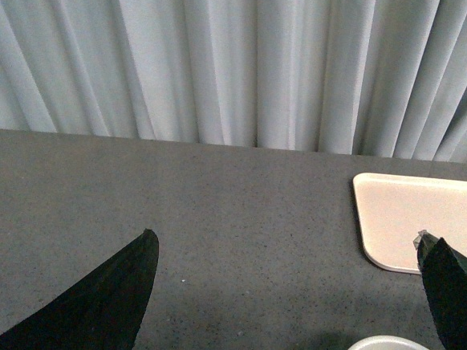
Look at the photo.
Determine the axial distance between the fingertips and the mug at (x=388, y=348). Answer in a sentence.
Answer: The approach depth from the fingertips to the mug at (x=388, y=348) is about 71 mm.
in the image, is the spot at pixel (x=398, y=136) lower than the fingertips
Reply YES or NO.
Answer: NO.
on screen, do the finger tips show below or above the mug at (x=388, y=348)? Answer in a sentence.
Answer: The finger tips appear above the mug at (x=388, y=348) in the image.
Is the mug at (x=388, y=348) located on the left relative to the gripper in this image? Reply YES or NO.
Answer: NO
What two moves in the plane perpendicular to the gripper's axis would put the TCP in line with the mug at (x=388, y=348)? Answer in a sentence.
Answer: Aligning the claw with the mug at (x=388, y=348) in the gripper's own frame takes 95 mm right and 174 mm down.
